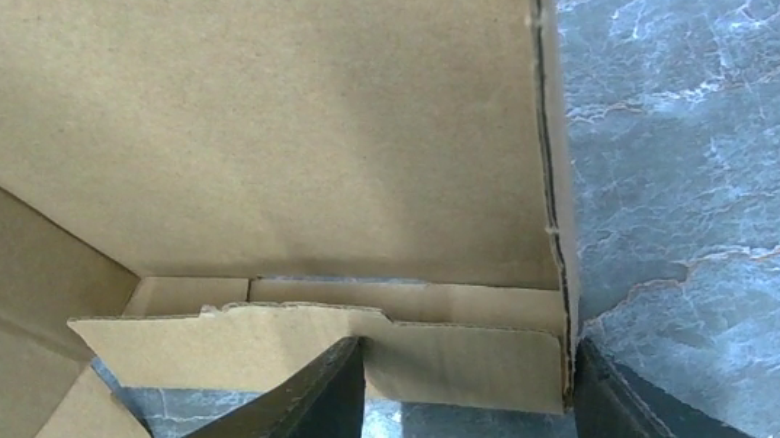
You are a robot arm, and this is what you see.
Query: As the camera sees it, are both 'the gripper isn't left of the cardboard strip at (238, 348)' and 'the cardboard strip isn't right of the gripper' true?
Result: yes
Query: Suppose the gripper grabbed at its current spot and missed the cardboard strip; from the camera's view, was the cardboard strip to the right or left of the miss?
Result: left
